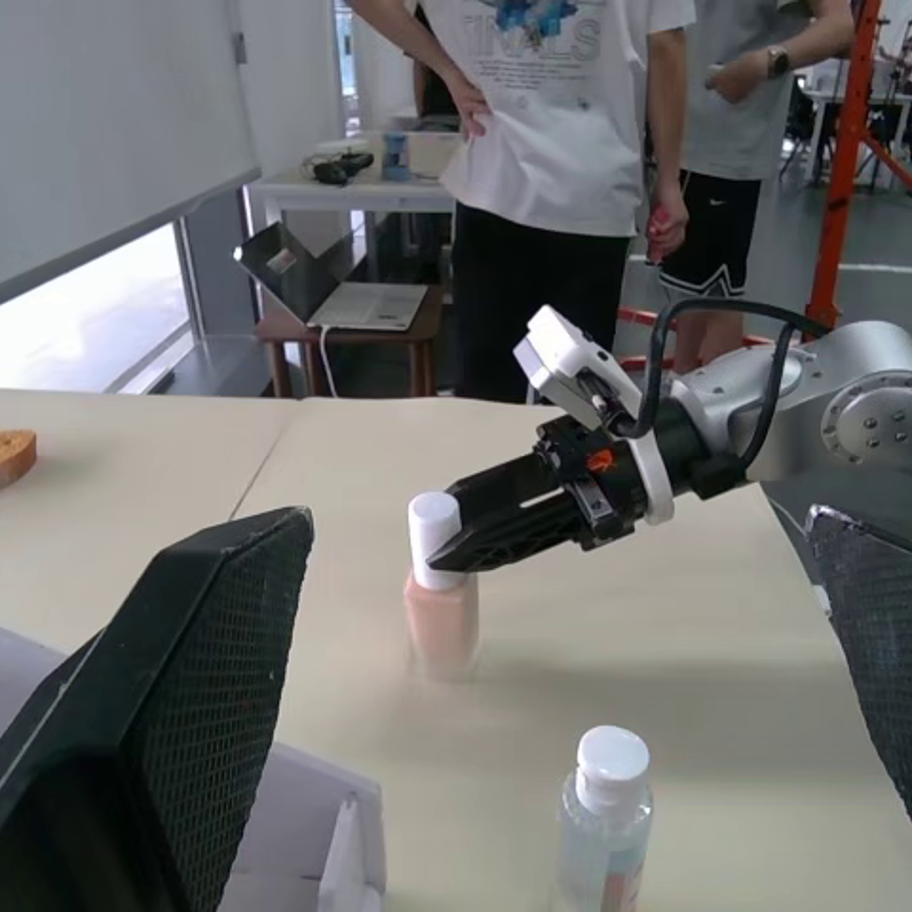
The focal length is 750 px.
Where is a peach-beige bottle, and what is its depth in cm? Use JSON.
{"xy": [441, 599], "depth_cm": 36.7}
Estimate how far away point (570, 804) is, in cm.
25.0
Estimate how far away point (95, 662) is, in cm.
6.4
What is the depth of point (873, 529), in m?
0.086
